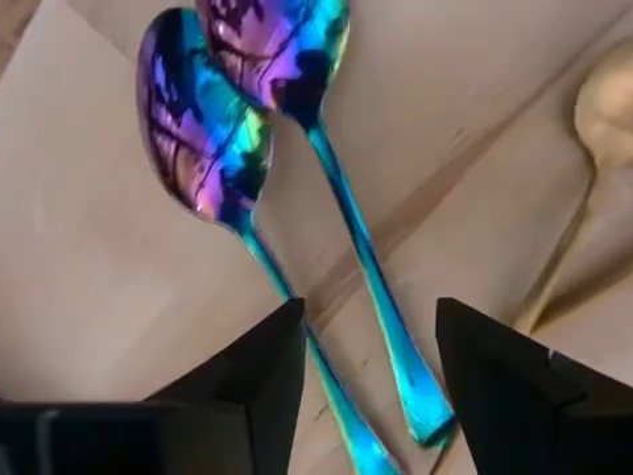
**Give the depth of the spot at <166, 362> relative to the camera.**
17.7cm

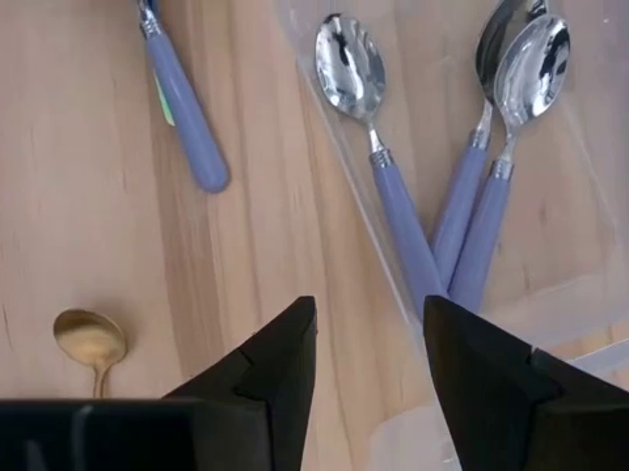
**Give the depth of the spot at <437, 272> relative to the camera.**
21.6cm

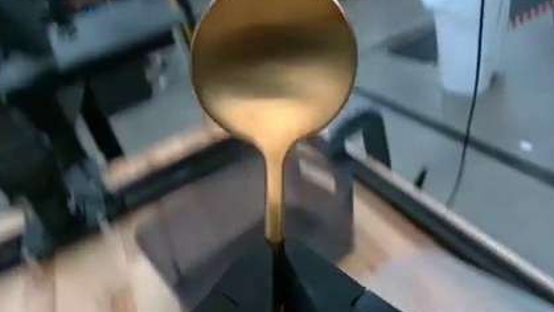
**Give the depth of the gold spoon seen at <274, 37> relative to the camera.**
10.5cm

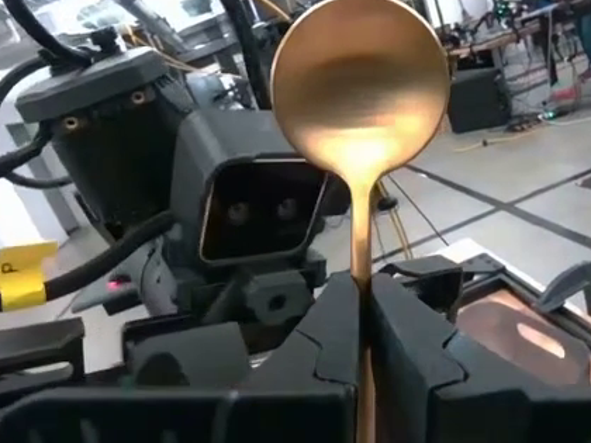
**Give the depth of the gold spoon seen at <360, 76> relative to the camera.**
10.2cm

